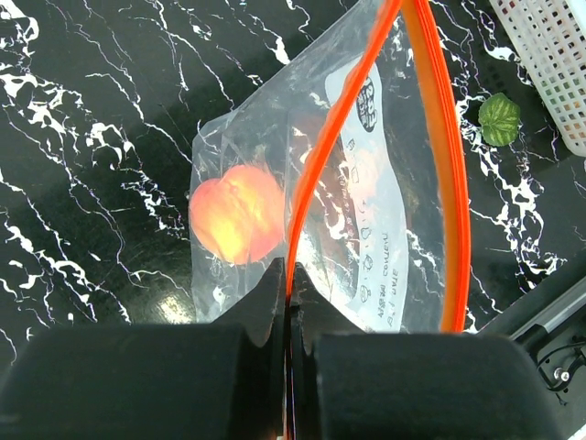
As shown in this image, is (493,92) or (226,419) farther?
(493,92)

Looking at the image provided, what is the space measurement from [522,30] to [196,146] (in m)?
0.36

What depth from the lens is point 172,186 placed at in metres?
0.34

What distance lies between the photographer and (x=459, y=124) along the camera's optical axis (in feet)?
1.26

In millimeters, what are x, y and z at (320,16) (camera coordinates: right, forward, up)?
(26, 358, 210)

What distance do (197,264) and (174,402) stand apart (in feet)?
1.07

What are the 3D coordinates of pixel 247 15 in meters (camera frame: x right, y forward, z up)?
(-0.046, 0.349, 0.205)

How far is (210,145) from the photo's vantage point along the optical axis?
0.34m

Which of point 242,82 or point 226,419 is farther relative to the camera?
point 242,82

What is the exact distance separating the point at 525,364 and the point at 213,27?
38.7cm

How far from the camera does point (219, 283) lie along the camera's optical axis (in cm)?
34.8

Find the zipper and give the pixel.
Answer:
(331, 129)

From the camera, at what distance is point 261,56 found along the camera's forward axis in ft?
1.15

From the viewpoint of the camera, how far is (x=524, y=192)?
1.274 ft

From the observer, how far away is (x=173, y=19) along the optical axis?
34.0 centimetres

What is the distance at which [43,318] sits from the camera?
1.071ft

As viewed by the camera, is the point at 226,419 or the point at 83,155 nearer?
the point at 226,419

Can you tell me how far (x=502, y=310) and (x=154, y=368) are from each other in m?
0.44
